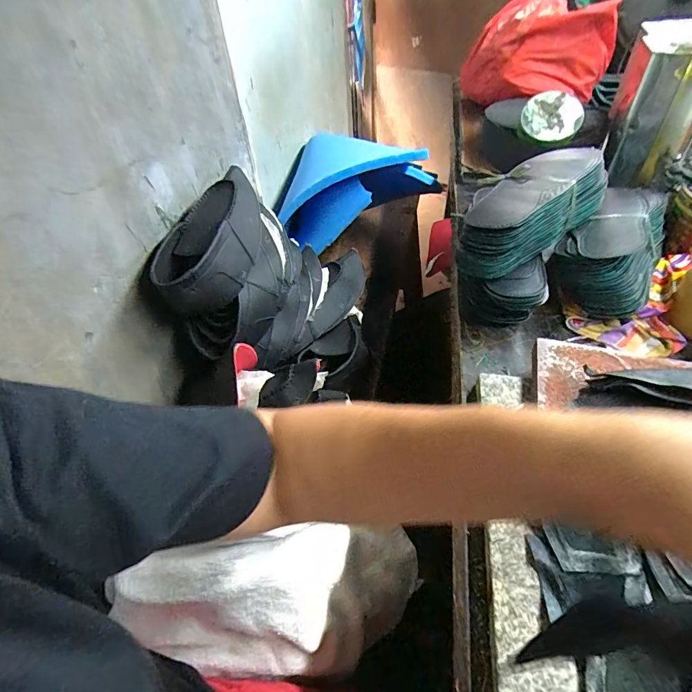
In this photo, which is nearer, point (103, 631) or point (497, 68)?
point (103, 631)

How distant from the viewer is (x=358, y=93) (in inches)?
89.61

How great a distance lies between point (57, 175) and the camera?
0.47m

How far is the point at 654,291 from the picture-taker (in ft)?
1.66

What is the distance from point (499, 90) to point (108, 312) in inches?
37.33

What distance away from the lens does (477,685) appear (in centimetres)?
27.2

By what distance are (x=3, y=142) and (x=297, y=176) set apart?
720 mm

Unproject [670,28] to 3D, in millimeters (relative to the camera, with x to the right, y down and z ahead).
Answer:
(587, -575, 720)

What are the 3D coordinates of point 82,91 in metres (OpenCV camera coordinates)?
(-0.328, -0.316, 0.495)

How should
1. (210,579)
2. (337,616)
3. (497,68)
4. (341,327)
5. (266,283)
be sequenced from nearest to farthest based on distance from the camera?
(210,579), (337,616), (266,283), (341,327), (497,68)

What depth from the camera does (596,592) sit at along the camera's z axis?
0.925ft

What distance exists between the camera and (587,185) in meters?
0.52

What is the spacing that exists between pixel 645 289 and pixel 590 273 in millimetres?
68

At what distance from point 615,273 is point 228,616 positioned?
581 mm

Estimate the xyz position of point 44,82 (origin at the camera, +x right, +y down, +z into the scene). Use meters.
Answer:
(-0.335, -0.293, 0.443)

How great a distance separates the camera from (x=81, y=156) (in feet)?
1.59

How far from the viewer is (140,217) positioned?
1.967ft

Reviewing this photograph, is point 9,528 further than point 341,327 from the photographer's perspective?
No

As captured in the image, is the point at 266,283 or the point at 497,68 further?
the point at 497,68

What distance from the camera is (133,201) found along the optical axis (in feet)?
1.92

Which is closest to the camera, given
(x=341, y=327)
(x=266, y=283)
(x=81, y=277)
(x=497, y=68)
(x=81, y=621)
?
(x=81, y=621)

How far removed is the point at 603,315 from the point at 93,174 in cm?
66.3

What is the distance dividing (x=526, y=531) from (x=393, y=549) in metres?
0.25
